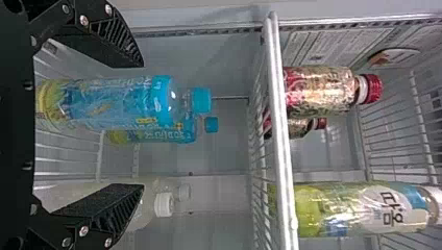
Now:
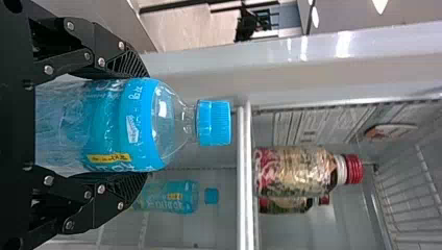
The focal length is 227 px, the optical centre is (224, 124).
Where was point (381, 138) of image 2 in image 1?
[381, 63]
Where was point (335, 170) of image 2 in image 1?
[358, 89]
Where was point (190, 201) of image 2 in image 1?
[191, 130]
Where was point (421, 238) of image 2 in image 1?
[394, 153]
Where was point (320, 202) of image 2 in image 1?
[318, 126]
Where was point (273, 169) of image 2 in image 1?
[300, 88]
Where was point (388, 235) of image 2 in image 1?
[363, 154]
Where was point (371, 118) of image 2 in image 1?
[383, 41]
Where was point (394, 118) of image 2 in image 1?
[404, 41]
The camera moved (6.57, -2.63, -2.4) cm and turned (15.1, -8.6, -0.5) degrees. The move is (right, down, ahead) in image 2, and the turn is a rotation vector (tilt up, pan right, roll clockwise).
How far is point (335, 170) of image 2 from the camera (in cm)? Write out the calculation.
Same point in image 1: (358, 89)
Lens distortion: small
Corrected for the turn = (358, 89) rotated by (-15.1, 8.6, 0.5) degrees = (408, 150)
Shift in x = 408 - 335 = 73 px
Pixels from centre = 408 - 224 = 184 px
Depth = (focal length * move right - pixels from centre * move ahead) / shift = (227 * 6.57 - 184 * (-2.4)) / 73 = (1491.39 - (-441.6)) / 73 = 1932.99 / 73 = 26.5 cm
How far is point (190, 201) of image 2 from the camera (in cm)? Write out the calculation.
Same point in image 1: (191, 130)
Lens distortion: small
Corrected for the turn = (191, 130) rotated by (-15.1, 8.6, 0.5) degrees = (225, 191)
Shift in x = 225 - 190 = 35 px
Pixels from centre = 225 - 224 = 1 px
Depth = (focal length * move right - pixels from centre * move ahead) / shift = (227 * 6.57 - 1 * (-2.4)) / 35 = (1491.39 - (-2.4)) / 35 = 1493.79 / 35 = 42.7 cm
